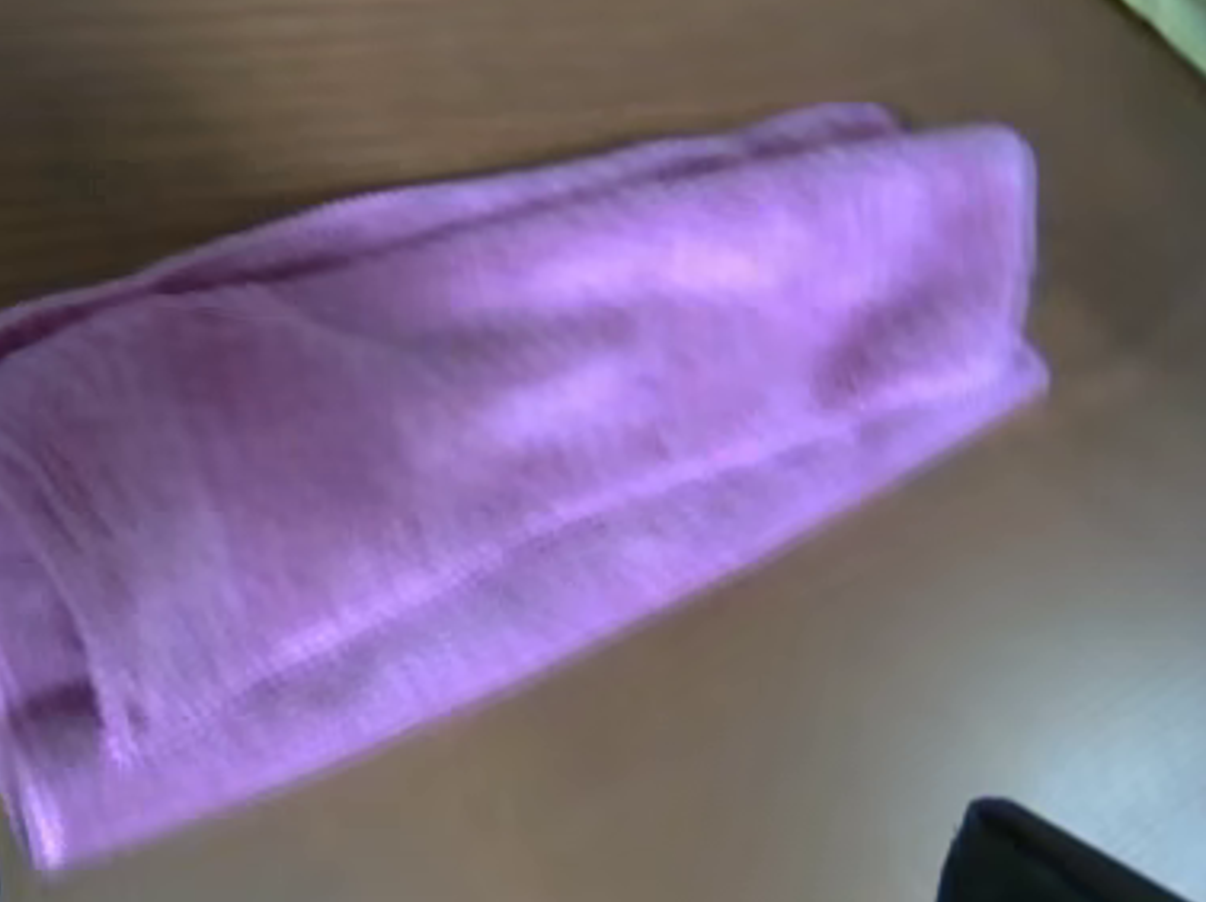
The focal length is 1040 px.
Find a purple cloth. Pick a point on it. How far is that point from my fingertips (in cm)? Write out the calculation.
Where the fingertips would meet: pixel (448, 844), depth ~ 9.5 cm
Purple cloth: pixel (318, 471), depth ~ 20.2 cm
Ahead = object depth - fingertip depth = 20.2 - 9.5 = 10.7 cm
Right of the fingertips ~ -2.6 cm
Down from the fingertips ~ -3.5 cm
Distance = sqrt(ahead**2 + right**2 + down**2) = sqrt(10.7**2 + (-2.6)**2 + (-3.5)**2) = 11.6 cm
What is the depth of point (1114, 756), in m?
0.33
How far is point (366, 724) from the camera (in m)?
0.20
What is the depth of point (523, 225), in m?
0.24
